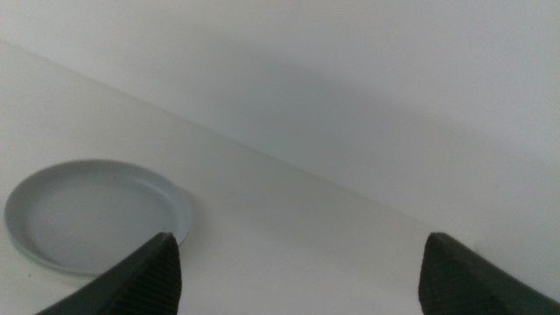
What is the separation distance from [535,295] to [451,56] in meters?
0.54

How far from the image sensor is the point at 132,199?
50.2 centimetres

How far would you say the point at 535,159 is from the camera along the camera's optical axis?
1.927ft

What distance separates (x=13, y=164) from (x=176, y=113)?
291 mm

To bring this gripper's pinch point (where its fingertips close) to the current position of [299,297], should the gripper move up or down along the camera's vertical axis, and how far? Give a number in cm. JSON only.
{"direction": "down", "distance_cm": 13.1}

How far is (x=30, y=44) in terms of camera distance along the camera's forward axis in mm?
760

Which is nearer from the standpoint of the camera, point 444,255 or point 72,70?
point 444,255

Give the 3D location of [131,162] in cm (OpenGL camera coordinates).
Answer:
(-21.1, -0.8, -56.5)

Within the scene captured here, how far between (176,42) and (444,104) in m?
0.44

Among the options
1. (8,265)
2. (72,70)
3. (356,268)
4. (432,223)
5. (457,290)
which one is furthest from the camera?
(72,70)

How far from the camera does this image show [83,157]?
1.768ft

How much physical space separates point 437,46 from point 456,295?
53.4 centimetres

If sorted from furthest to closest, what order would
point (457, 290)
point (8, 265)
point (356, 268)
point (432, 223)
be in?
point (432, 223)
point (356, 268)
point (8, 265)
point (457, 290)

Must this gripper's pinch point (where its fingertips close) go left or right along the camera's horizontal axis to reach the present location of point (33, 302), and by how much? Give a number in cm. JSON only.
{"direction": "left", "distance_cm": 22.7}

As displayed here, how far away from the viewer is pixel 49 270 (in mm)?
380

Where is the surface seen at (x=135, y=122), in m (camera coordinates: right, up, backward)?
(-0.238, 0.056, -0.651)

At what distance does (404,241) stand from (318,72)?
299 mm

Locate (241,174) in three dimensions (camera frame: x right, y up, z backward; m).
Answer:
(-0.062, -0.028, -0.630)

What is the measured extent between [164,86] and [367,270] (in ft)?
1.52

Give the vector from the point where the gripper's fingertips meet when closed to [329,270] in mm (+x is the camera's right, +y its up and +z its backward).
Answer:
(57, -116, -397)

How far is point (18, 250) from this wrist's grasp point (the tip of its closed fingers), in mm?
375

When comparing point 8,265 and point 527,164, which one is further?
point 527,164

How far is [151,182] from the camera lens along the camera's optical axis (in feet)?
1.77

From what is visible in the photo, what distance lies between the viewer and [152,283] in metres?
0.10

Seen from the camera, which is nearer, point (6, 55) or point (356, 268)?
point (356, 268)

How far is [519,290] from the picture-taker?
8.4 centimetres

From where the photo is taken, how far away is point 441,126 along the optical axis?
1.988 feet
